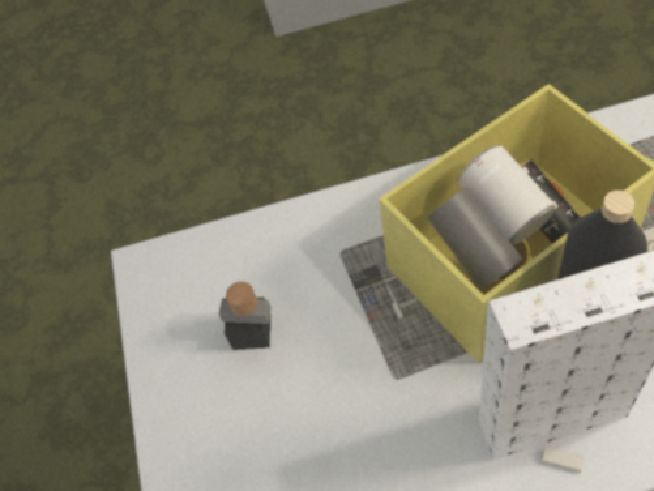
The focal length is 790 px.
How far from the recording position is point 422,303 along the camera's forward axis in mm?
1118

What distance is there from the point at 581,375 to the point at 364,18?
2.24m

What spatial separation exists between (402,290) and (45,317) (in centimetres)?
151.5

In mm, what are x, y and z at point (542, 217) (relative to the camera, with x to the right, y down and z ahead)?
(266, -35, 967)

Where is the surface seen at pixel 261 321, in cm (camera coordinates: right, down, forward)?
(-8.8, 10.3, 107.1)

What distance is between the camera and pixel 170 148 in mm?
2625

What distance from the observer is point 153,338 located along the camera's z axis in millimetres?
1146

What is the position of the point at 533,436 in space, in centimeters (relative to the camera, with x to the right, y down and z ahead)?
(25.1, 23.2, 95.3)

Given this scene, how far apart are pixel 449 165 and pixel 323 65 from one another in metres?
1.77

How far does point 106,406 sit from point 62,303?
1.237 feet

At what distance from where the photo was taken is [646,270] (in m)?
0.75

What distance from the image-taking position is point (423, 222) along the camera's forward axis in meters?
1.12

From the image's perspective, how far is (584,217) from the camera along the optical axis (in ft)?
2.84

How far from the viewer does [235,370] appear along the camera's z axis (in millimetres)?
1102

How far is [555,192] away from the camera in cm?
106.5

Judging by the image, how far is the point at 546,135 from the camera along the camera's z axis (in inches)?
45.35

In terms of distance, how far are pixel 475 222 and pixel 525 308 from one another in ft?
0.76
